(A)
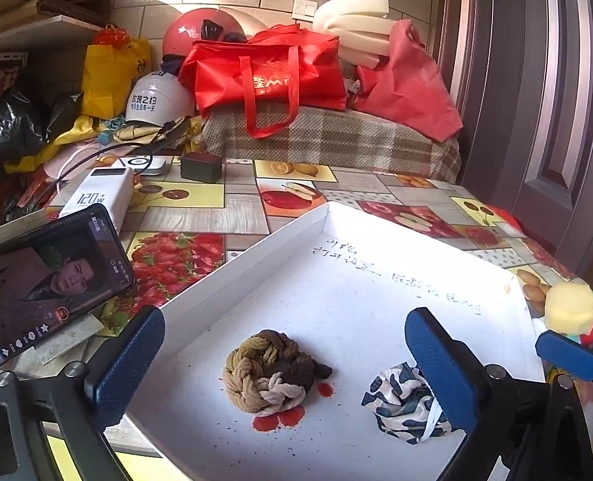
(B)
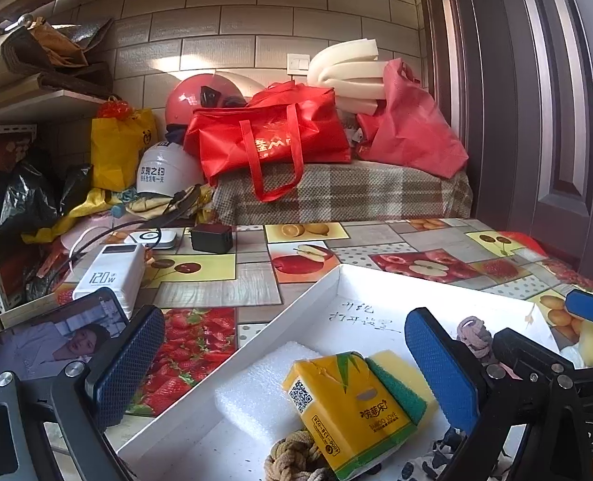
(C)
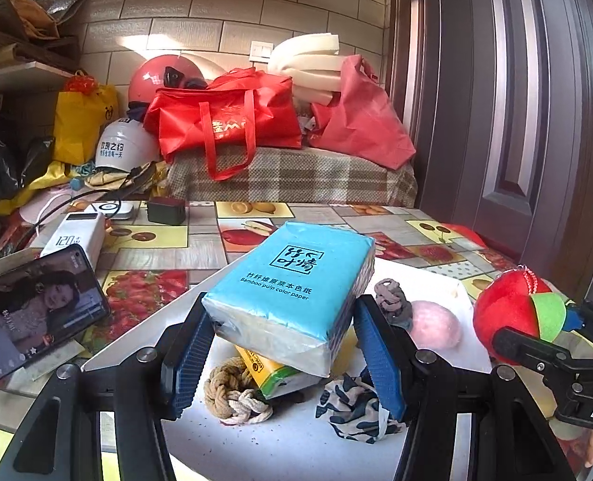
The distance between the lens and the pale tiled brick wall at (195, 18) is 77.7 centimetres.
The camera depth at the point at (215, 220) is 53.1 centimetres.
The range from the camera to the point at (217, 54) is 86.2 centimetres.
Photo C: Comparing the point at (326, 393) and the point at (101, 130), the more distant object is the point at (101, 130).
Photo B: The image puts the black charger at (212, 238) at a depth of 46.5 centimetres.
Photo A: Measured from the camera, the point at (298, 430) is 13.8 centimetres away.
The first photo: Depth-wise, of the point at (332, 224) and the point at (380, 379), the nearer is the point at (380, 379).
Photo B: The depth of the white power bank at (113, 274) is 28.6 centimetres.
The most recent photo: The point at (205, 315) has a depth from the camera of 10.1 centimetres.
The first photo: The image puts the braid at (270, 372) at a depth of 15.4 centimetres.
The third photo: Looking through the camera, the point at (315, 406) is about 18.0 centimetres away.
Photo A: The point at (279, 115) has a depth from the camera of 63.5 centimetres.
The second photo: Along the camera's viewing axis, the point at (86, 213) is 66.9 centimetres out.
